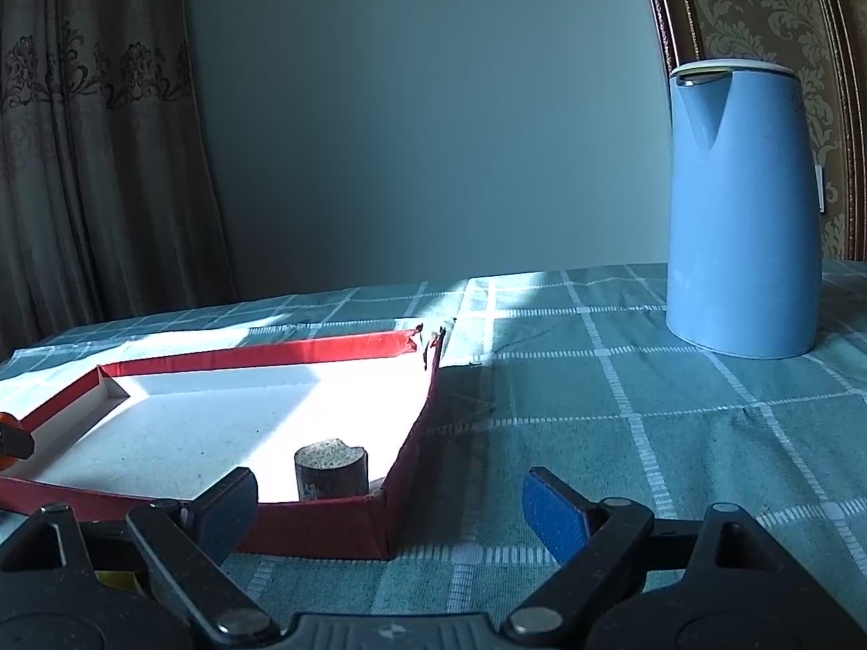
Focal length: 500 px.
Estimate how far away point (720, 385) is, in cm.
28.2
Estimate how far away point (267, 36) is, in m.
1.140
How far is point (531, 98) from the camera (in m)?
0.939
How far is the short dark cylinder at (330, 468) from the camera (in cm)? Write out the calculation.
Real size ≈ 3.3 cm
Edge pixels: (295, 472), (368, 465)
Apparent size = √((368 - 295)² + (472 - 465)²) = 73 px
Distance from the camera = focal length · real size / apparent size = 500 · 3.3 / 73 = 22.6 cm
